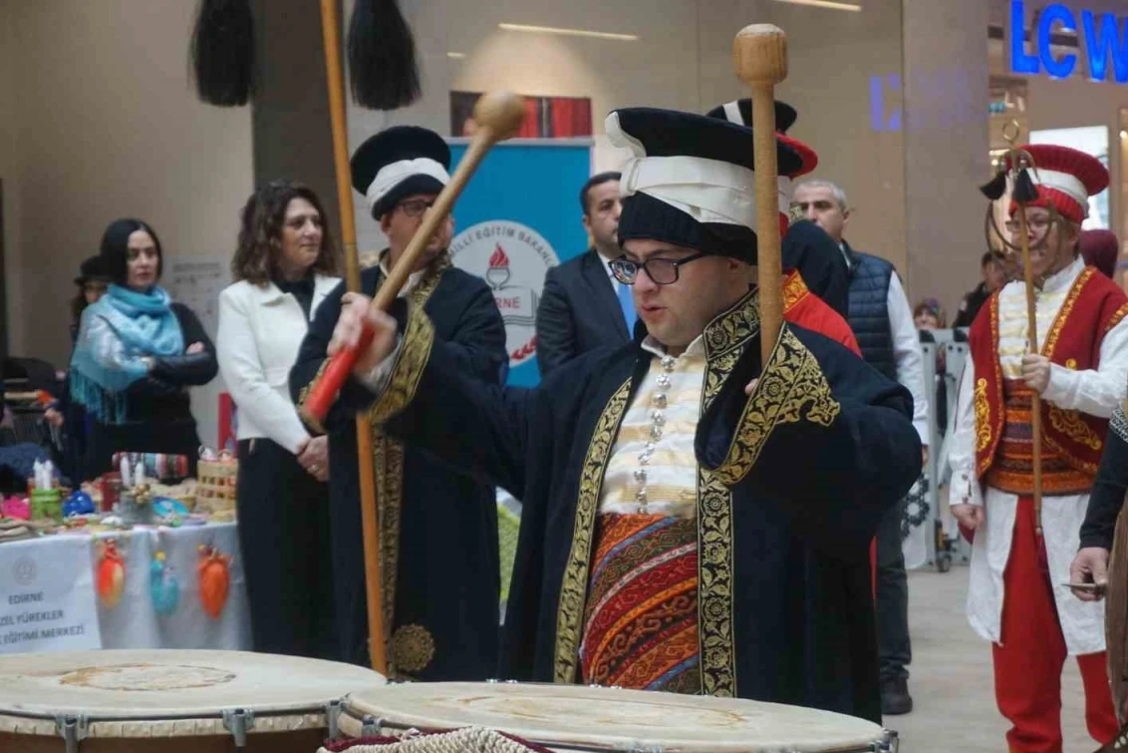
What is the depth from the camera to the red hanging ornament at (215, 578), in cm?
583.6
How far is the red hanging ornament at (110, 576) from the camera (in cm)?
557.4
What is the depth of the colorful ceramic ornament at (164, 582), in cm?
571.1
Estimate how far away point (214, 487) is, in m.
6.129
